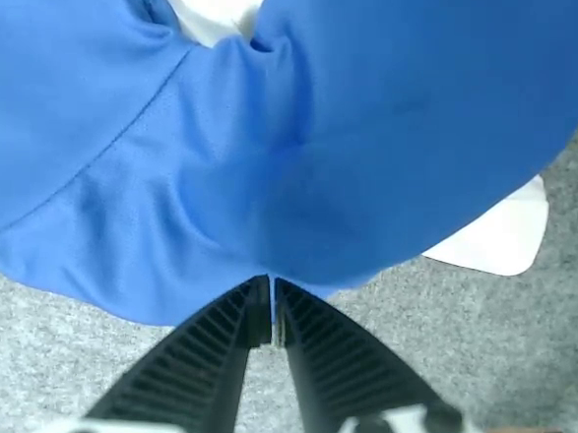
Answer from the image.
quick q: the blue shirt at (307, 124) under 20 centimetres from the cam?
Yes.
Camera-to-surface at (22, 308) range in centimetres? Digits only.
22.6
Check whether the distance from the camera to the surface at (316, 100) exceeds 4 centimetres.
Yes.
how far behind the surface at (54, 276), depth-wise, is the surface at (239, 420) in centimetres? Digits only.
8.7
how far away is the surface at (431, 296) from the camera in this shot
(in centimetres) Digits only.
21.7
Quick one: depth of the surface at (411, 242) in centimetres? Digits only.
12.6
